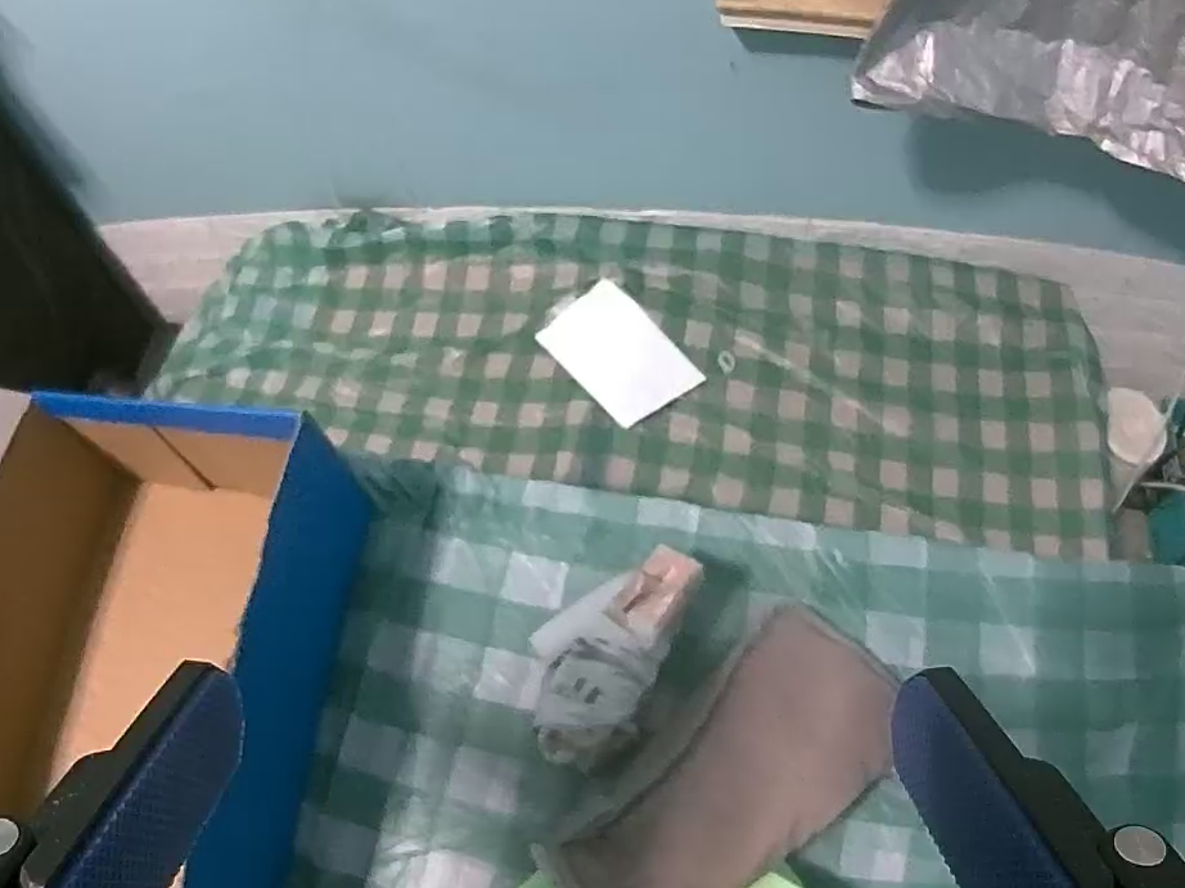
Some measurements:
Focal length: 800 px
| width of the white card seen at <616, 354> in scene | 4.7 in |
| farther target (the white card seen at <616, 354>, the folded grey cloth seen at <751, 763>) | the white card |
